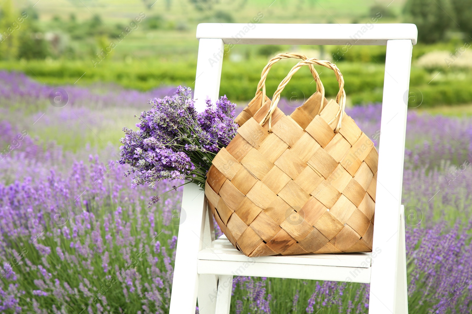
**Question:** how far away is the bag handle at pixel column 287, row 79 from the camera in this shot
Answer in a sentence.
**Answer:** The bag handle at pixel column 287, row 79 sits about 1.161 metres away.

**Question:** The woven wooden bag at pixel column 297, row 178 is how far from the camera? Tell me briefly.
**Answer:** Maybe 1.131 metres.

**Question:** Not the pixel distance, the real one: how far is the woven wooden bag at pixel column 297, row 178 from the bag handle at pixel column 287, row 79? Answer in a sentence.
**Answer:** I get 0.193 metres.

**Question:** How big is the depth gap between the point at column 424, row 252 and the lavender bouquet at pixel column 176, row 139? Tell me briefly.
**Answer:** Around 0.499 metres deeper.

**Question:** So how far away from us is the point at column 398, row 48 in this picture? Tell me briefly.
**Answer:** About 1.174 metres.

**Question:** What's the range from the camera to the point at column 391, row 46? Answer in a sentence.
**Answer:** I'd estimate 1.180 metres.

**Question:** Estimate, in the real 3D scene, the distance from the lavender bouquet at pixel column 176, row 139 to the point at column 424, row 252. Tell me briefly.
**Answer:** Straight line: 0.883 metres.

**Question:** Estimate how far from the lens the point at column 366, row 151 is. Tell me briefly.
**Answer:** 1.180 metres from the camera.

